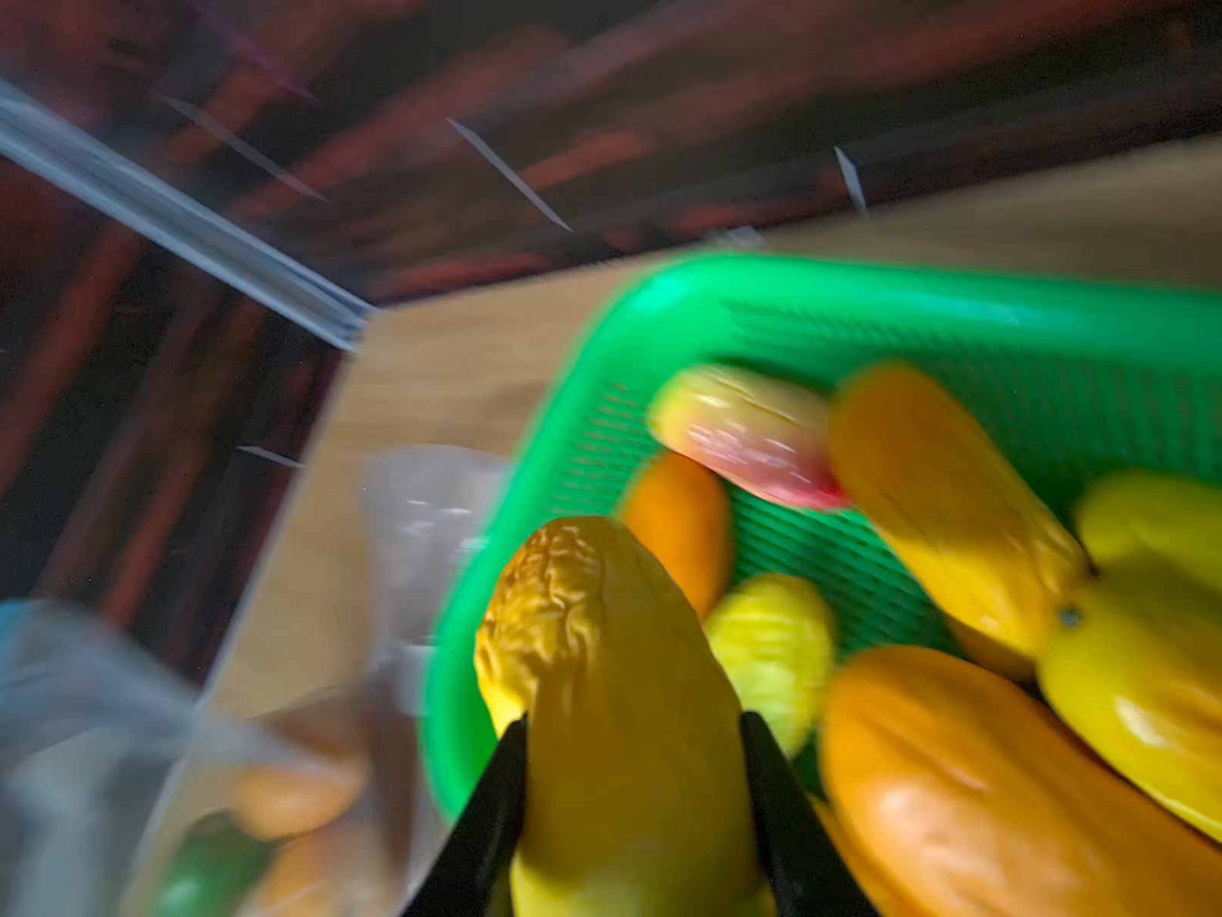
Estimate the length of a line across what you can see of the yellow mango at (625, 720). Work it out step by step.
Real size ≈ 3.6 cm
Endpoints: (528, 734), (738, 704)
Size in the image = √((738 − 528)² + (734 − 704)²) = 212 px
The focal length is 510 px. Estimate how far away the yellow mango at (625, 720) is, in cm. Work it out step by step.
Depth = focal length × real size / size in the image = 510 × 3.6 / 212 = 8.7 cm
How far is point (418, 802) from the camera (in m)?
0.338
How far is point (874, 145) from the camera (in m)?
0.291
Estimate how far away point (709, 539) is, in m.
0.248
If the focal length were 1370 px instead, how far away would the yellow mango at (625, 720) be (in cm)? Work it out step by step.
Depth = focal length × real size / size in the image = 1370 × 3.6 / 212 = 23.3 cm
